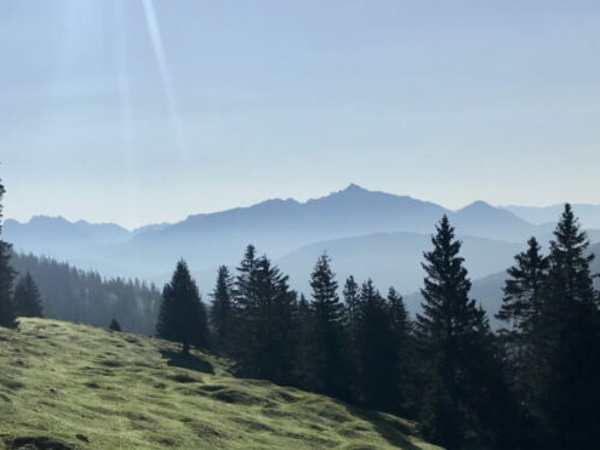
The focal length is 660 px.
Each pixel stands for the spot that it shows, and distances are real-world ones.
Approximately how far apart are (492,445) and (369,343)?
65.3 feet

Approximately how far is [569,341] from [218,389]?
100 ft

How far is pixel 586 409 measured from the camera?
57.0m

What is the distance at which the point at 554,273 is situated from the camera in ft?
205

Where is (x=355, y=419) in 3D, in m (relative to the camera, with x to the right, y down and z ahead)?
(4.72, 16.63, 55.21)

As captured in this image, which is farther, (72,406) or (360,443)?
(360,443)

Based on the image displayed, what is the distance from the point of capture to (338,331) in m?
74.0

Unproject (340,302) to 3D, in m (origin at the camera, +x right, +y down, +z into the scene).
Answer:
(4.68, 9.54, 79.26)

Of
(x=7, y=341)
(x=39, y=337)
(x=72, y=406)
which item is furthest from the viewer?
(x=39, y=337)

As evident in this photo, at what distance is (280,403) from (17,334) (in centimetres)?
2823

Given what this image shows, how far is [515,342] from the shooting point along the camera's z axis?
66.7 metres

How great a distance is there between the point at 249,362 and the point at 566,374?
111ft

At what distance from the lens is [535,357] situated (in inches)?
2434

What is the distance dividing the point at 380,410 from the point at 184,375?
77.3 ft

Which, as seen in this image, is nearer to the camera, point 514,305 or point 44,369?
point 44,369

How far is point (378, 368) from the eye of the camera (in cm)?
7493

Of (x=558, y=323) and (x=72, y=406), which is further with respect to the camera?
(x=558, y=323)

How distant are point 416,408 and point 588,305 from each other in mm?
18223

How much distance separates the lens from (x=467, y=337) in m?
61.8

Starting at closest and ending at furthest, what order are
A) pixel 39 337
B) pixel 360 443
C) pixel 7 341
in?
pixel 360 443, pixel 7 341, pixel 39 337

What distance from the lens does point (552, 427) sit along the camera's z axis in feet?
189

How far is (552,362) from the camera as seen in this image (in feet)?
191

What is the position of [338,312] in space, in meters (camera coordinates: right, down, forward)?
(4.48, 10.54, 77.98)
